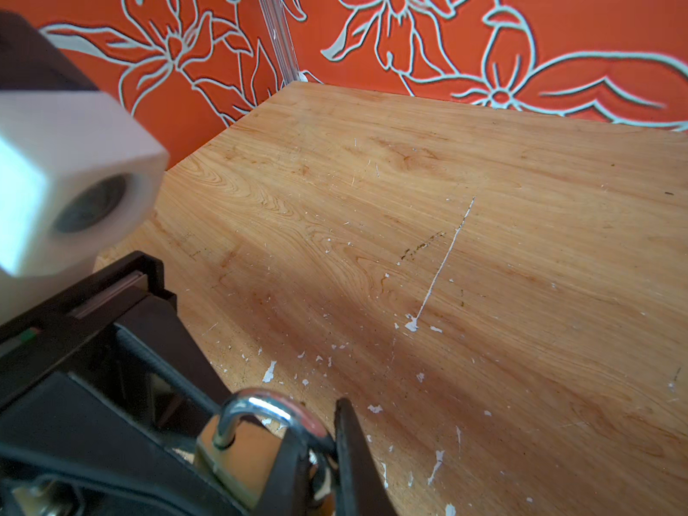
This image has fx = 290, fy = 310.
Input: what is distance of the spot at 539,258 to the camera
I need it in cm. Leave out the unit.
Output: 29.4
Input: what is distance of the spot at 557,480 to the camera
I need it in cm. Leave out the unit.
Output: 19.9
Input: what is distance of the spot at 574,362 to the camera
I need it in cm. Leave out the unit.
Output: 23.7
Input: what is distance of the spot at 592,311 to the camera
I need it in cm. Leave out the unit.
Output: 25.7
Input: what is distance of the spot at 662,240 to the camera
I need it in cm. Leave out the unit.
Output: 28.2
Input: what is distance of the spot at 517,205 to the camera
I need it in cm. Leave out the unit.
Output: 33.7
